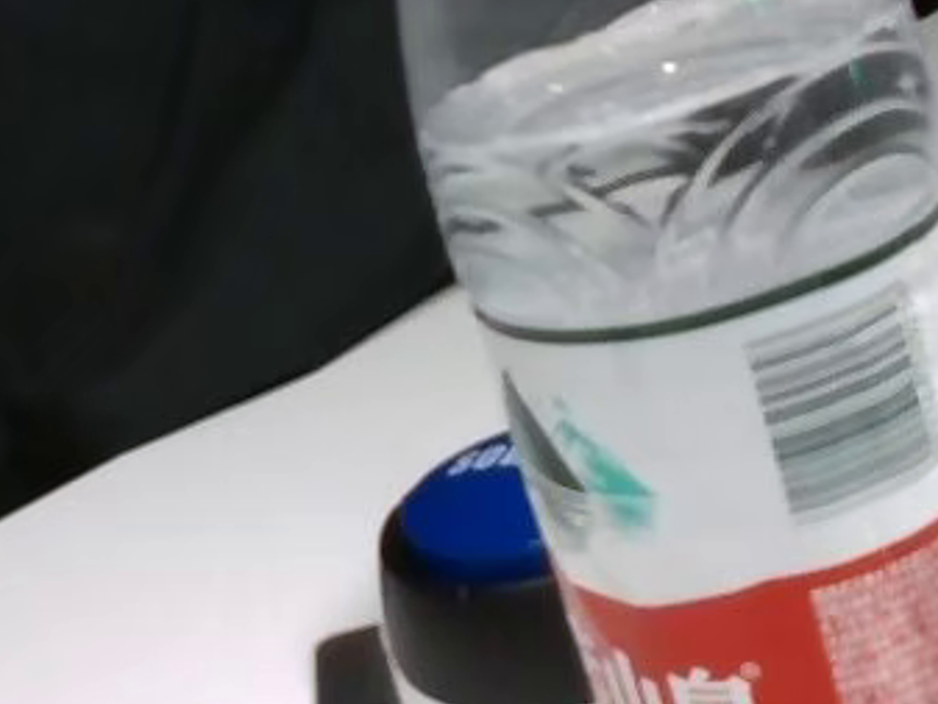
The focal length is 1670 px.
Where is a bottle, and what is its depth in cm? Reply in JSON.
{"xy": [716, 315], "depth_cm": 19.8}
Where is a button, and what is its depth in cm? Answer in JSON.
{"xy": [474, 555], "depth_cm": 36.3}
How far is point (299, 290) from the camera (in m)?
0.60
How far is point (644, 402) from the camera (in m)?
0.20
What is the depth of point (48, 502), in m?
0.57
